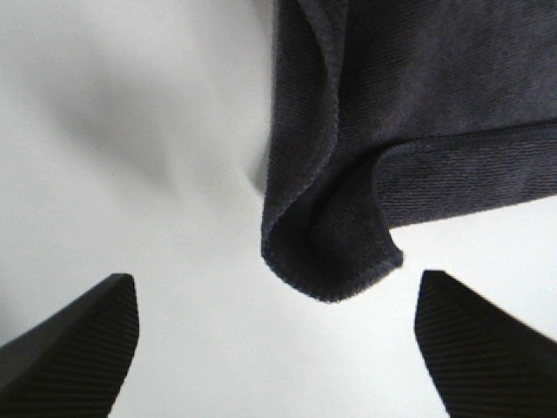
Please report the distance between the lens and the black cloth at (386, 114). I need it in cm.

16.4 cm

